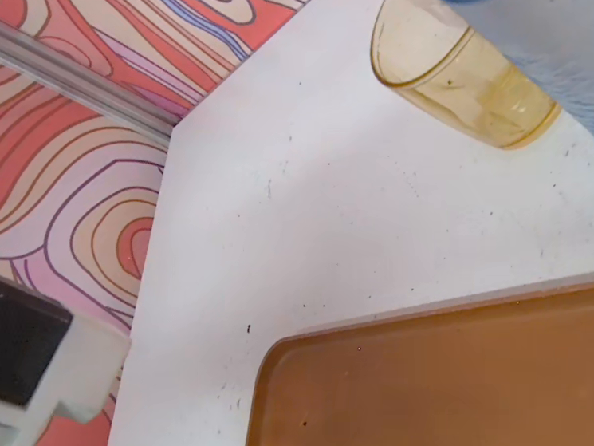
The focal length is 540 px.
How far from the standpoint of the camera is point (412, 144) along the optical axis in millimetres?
397

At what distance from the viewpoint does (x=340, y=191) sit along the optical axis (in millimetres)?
454

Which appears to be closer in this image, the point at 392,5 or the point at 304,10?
the point at 392,5

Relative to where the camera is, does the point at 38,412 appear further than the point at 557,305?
No

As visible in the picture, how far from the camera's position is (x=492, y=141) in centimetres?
30.6

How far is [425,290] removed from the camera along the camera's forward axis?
1.098 ft

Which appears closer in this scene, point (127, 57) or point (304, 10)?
point (304, 10)

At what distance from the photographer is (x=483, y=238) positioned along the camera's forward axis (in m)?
0.308

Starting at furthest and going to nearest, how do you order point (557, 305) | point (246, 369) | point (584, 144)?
point (246, 369)
point (584, 144)
point (557, 305)

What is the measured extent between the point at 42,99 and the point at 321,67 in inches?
18.54

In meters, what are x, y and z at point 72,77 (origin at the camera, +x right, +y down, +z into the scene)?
(-0.298, -0.181, 0.859)

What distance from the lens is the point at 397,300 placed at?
35.3 cm

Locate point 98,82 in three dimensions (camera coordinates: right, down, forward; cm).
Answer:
(-27.0, -18.0, 87.6)

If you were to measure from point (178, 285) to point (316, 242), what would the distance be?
0.268 m

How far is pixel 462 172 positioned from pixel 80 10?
0.609 metres

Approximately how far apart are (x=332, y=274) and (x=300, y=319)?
1.83 inches

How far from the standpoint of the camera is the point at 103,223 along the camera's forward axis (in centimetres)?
84.3

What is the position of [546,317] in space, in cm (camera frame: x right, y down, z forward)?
(12.7, 4.5, 25.1)

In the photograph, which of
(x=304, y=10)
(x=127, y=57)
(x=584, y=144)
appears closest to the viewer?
(x=584, y=144)

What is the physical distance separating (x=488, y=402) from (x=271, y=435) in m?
0.202

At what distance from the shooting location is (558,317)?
0.806 ft

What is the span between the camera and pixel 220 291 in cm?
57.3

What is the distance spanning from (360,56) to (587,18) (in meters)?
0.349
